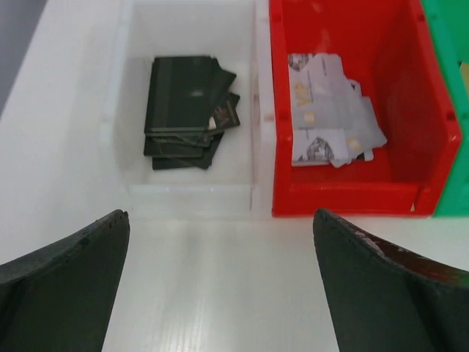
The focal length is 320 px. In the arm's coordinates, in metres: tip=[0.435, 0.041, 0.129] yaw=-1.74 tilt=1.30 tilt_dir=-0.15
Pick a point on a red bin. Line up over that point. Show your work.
Red bin: pixel (385, 191)
Going straight down, the gripper lands at: (229, 258)
Offset right in the picture ≈ 0.116 m
Offset up in the picture ≈ 0.039 m
Picture right, in the arm's axes = (cos(yaw), sin(yaw)) = (cos(-1.74), sin(-1.74)) = (-0.168, -0.986)
Picture up, in the arm's axes = (-sin(yaw), cos(yaw)) = (0.986, -0.168)
Move = offset right × picture right + offset up × picture up = 0.116 × (-0.168, -0.986) + 0.039 × (0.986, -0.168) = (0.019, -0.121) m
Goal = tip + move = (0.435, 0.041) + (0.019, -0.121) = (0.454, -0.080) m
Length of the move = √(0.019² + (-0.121)²) = 0.122 m
Lined up before moving (within 0.02 m)? 0.122 ≥ 0.02, so no
